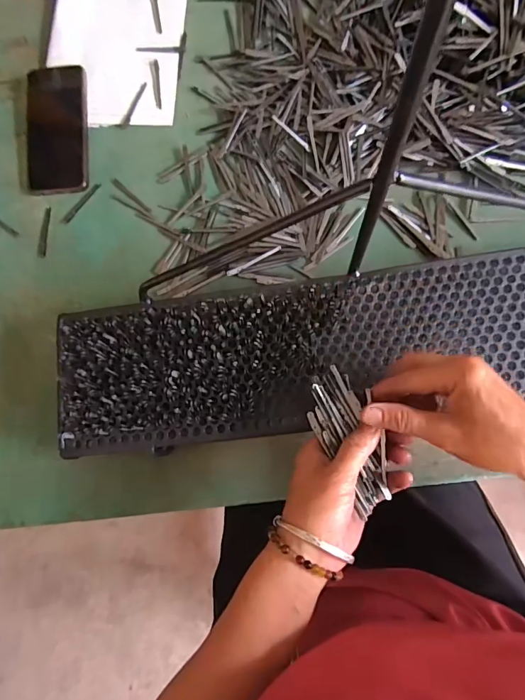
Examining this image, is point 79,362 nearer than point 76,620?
Yes

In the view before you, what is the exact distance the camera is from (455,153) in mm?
452

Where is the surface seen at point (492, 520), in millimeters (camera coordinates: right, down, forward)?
(255, 189, 453)

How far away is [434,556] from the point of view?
0.418 m

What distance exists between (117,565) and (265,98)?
105.6cm

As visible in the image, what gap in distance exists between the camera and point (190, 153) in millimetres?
503

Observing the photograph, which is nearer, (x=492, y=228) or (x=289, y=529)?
(x=289, y=529)

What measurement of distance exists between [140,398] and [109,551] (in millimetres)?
823

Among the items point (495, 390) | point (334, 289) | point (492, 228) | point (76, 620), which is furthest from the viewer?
point (76, 620)

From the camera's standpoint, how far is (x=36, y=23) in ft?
1.830

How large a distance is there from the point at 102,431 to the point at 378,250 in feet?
1.140

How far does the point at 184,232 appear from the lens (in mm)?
486

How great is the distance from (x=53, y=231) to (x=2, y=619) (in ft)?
3.540

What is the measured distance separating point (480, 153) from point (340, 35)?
0.743 ft

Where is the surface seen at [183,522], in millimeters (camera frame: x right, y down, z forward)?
(-191, 416, 987)

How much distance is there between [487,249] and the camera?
1.458ft

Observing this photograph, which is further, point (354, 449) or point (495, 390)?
point (354, 449)

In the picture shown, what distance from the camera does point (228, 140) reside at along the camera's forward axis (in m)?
0.497

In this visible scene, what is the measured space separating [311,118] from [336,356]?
291mm

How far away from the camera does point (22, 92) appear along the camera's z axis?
0.534 metres

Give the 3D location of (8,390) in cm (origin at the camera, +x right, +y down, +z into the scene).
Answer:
(-29.8, 4.7, 47.9)

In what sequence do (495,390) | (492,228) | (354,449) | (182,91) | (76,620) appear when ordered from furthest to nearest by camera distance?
(76,620) → (182,91) → (492,228) → (354,449) → (495,390)

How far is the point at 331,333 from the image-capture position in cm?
38.6
